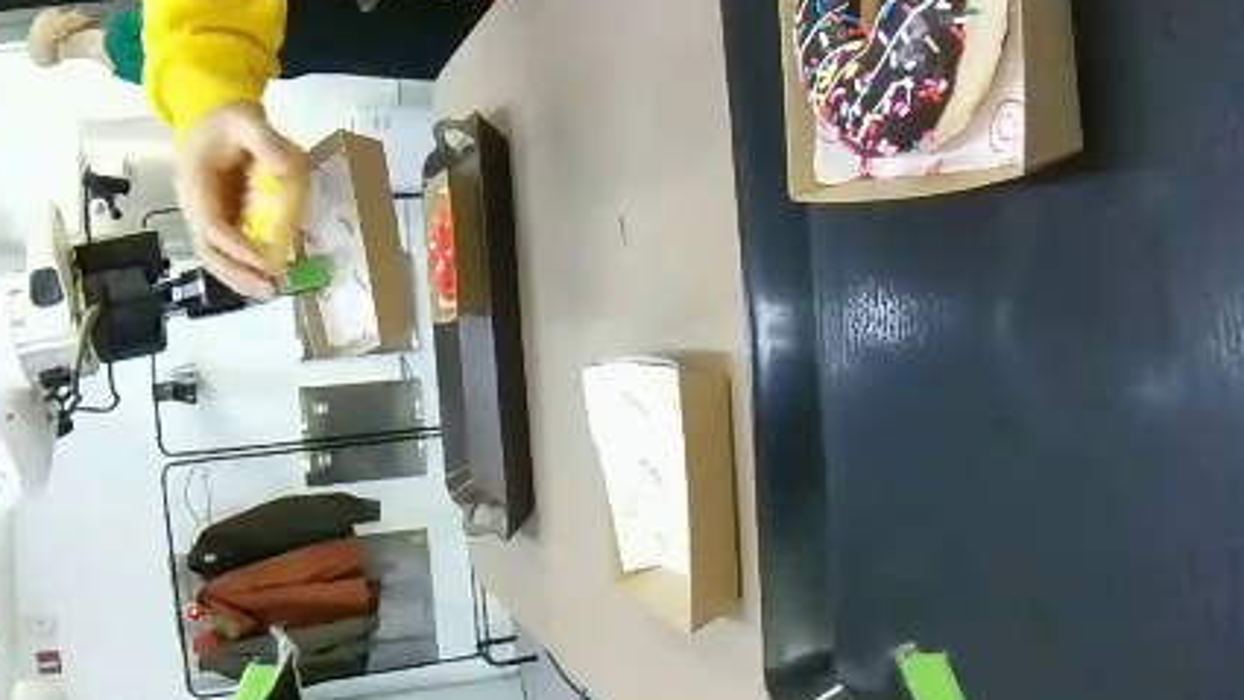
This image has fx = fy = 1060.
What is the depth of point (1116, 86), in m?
0.272
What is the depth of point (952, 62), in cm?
29.6
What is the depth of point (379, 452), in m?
4.432
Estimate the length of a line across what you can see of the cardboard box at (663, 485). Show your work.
Real size ≈ 15.4 cm
Endpoints: (653, 360), (675, 628)
Size in pixels = √((675 − 653)² + (628 − 360)²) = 269 px
